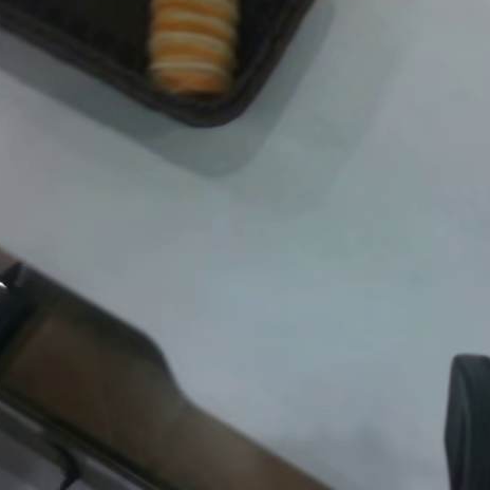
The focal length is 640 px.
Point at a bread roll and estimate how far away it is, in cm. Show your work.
Position in the image: (190, 36)
Opposite edges: (149, 36), (236, 42)
Size in the image = sqrt((236 - 149)**2 + (42 - 36)**2) = 87 px
Physical size ~ 6.1 cm
Distance = focal length * physical size / size in the image = 640 * 6.1 / 87 = 44.9 cm
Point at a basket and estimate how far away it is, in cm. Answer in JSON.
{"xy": [211, 99], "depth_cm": 40.7}
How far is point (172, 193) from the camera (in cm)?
48.4
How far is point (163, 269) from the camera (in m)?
0.471
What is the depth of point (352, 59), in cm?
52.0
